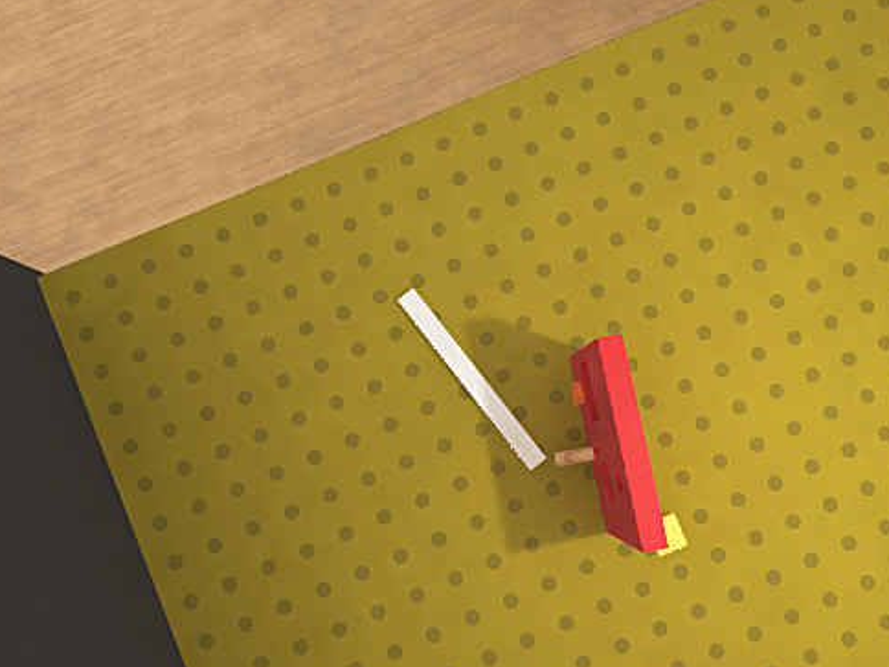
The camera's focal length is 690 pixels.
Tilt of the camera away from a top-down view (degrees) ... 9°
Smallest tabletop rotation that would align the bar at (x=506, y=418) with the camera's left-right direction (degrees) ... 52°
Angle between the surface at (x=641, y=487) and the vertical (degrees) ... 90°
